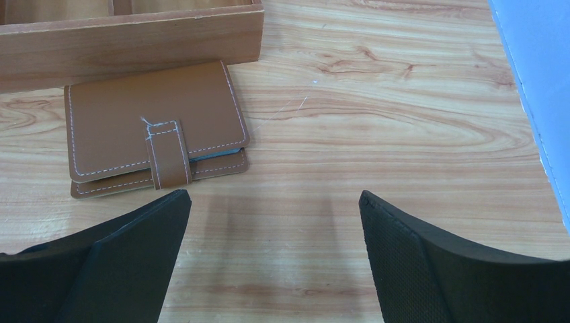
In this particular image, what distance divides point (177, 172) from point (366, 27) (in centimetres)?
20.3

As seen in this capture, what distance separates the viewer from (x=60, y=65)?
0.586 feet

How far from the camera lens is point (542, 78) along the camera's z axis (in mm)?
271

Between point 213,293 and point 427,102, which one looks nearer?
point 213,293

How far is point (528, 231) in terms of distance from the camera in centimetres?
20.9

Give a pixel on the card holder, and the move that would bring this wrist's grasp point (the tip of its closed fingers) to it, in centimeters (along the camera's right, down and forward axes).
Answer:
(152, 127), offset (-7.3, -3.9, 2.6)

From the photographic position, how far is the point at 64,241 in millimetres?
83

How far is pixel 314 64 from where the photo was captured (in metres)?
0.233

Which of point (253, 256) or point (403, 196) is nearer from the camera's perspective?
point (253, 256)

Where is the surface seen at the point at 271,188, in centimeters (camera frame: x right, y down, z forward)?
(-0.7, 1.9, 19.3)

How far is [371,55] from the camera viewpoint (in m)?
0.245

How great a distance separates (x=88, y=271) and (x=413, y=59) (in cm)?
26.6

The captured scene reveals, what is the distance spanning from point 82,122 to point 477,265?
0.200 meters

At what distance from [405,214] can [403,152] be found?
0.118 meters

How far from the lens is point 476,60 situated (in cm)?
26.0

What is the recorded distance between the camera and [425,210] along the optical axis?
0.203 m

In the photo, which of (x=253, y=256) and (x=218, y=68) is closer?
(x=253, y=256)

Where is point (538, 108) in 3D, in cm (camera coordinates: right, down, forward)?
(22.8, -4.6, 25.6)
